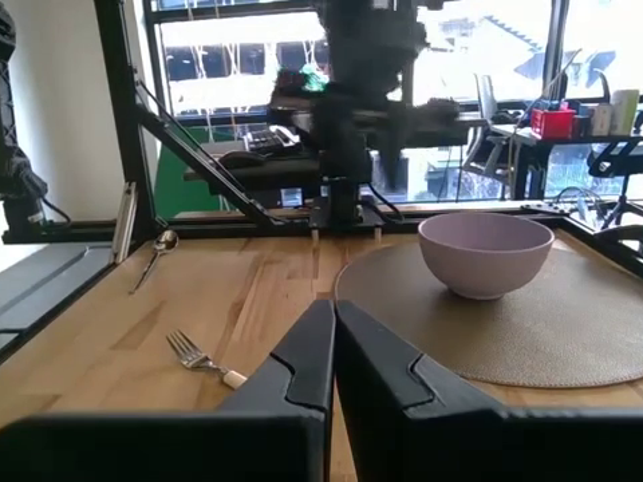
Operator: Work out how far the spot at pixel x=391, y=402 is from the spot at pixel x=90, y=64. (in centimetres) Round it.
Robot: 354 cm
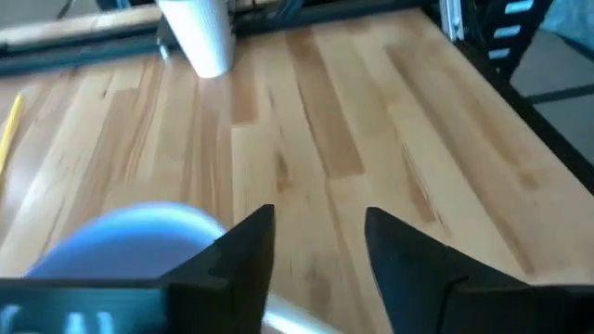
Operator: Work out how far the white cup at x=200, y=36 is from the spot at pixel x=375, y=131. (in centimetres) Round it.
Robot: 25 cm
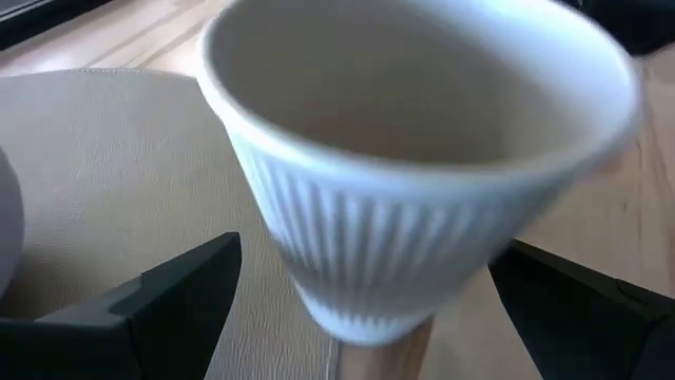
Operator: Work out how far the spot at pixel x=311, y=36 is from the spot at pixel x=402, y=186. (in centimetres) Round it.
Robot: 7 cm
